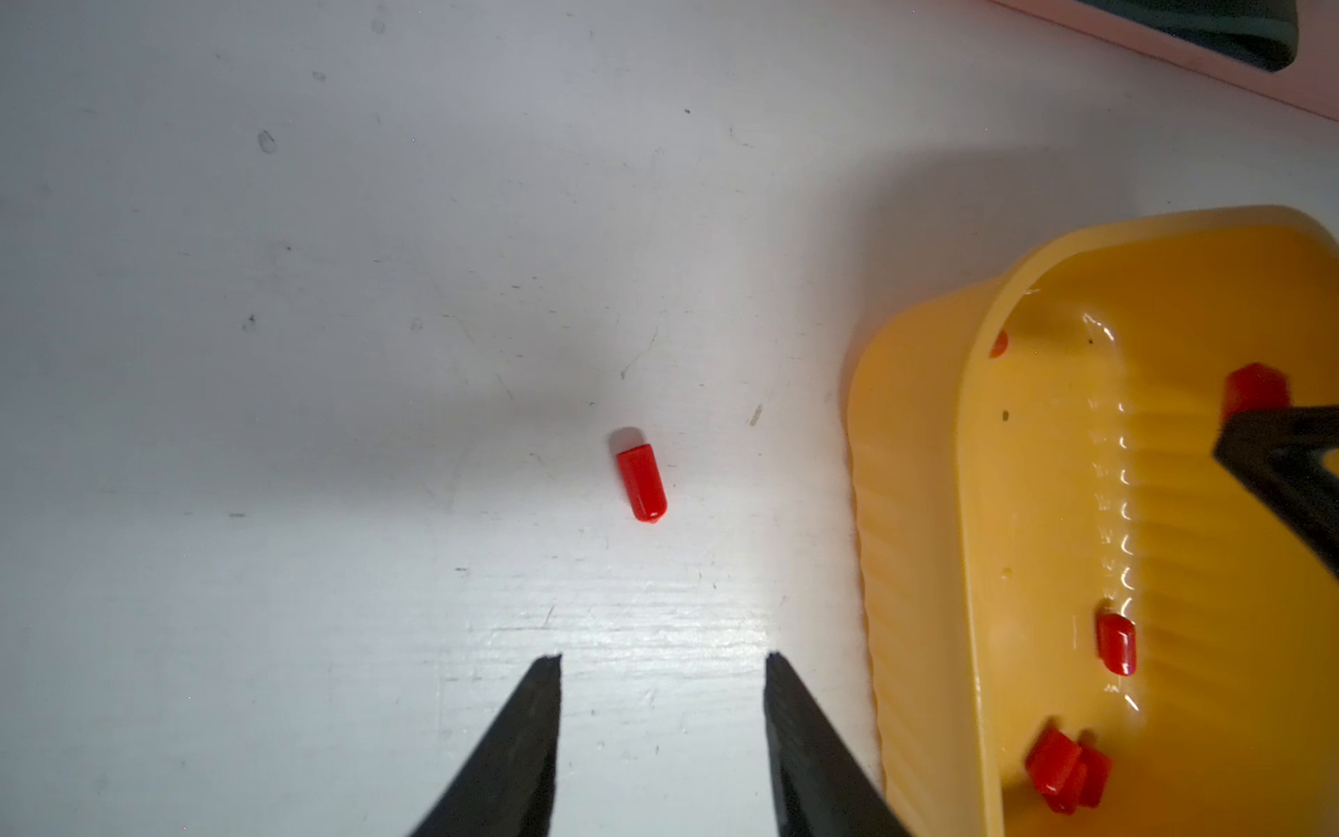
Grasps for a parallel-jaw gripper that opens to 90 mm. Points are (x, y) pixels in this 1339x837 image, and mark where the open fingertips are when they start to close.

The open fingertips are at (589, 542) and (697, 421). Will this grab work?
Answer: No

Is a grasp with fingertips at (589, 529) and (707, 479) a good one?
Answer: Yes

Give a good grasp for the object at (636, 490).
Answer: [[623, 401], [663, 557]]

